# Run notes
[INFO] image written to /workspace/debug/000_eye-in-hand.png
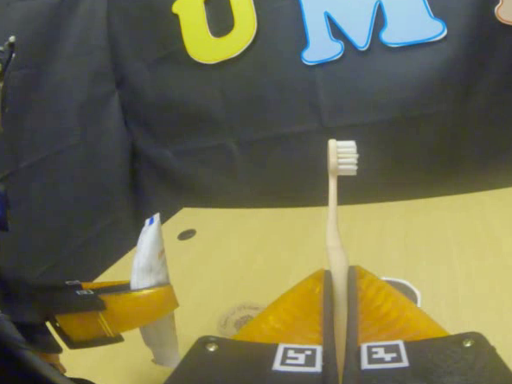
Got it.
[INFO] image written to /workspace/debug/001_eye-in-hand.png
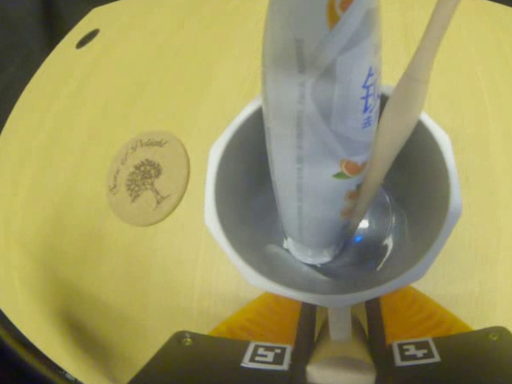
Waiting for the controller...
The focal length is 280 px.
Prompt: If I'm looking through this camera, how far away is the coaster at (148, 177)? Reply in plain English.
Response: 23.4 centimetres or so.

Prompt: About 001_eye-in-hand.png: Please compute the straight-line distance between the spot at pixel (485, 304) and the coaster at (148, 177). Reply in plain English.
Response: They're about 28.4 centimetres apart.

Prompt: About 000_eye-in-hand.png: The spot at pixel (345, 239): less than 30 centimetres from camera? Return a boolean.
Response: False

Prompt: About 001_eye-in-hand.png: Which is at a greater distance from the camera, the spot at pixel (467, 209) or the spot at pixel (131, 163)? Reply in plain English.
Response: The more distant is the spot at pixel (131, 163).

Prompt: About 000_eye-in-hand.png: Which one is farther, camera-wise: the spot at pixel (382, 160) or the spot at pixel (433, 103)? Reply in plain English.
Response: The spot at pixel (382, 160), it's more distant.

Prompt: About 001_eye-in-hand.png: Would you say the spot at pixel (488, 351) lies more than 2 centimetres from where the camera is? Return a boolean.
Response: True

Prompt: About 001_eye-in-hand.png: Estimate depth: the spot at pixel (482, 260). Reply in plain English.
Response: 14.6 centimetres, roughly.

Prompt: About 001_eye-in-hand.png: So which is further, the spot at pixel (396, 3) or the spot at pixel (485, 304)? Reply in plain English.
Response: The spot at pixel (396, 3) is further away.

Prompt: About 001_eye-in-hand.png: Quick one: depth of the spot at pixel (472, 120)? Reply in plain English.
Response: 17.6 centimetres.

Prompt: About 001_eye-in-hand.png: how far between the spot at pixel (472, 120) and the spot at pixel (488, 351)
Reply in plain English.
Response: approx 20.9 centimetres

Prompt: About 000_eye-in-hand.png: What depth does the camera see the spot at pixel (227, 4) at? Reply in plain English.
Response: 67.5 centimetres.

